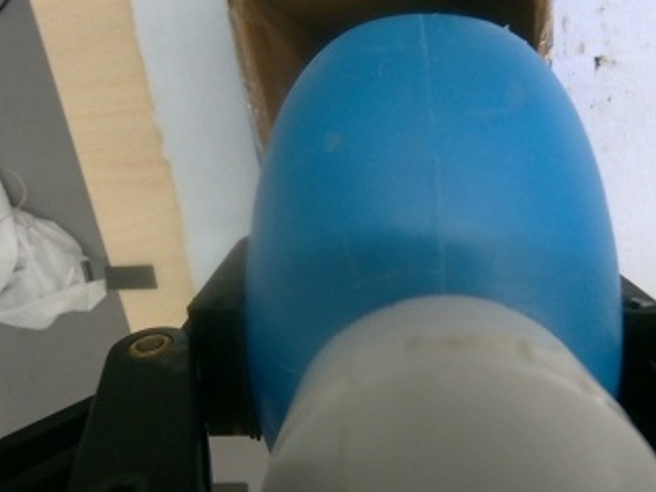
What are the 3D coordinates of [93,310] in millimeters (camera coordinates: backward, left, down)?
(-1171, 592, 164)

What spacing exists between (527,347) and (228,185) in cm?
30.5

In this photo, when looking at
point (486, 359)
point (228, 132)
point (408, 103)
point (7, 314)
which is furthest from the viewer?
point (7, 314)

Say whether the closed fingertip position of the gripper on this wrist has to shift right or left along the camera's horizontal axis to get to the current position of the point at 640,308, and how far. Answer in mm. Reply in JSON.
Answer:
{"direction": "right", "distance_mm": 45}

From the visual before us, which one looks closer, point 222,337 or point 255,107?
point 222,337

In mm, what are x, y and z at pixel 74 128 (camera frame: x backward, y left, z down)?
(-364, 198, -93)

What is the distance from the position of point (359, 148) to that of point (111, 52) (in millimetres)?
329

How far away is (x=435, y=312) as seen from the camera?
6.8 cm

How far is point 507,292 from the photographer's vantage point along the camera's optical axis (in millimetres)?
73

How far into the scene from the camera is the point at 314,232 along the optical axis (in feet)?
0.264

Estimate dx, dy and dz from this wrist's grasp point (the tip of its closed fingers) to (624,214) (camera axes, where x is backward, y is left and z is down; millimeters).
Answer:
(-179, -186, -30)

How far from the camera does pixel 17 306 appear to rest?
117.4cm

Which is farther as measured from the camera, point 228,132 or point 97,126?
point 97,126

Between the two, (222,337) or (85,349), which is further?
(85,349)

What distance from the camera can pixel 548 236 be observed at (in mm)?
76

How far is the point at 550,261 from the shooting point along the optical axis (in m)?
0.075

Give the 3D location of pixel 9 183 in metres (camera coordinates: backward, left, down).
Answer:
(-1.113, 0.756, -0.149)

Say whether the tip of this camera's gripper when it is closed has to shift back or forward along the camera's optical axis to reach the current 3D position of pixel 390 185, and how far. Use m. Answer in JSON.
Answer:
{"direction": "back", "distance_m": 0.035}

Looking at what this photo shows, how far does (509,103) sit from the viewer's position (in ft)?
0.266

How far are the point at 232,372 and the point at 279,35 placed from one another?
142mm

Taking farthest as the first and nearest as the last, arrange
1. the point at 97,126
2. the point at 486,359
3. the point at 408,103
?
the point at 97,126 > the point at 408,103 > the point at 486,359

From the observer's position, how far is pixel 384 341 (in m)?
0.065

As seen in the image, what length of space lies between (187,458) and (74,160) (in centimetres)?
117.7

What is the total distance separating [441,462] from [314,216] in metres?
0.046

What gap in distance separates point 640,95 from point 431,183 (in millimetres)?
281

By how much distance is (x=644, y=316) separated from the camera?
8.3cm

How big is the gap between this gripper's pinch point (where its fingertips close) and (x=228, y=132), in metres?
0.253
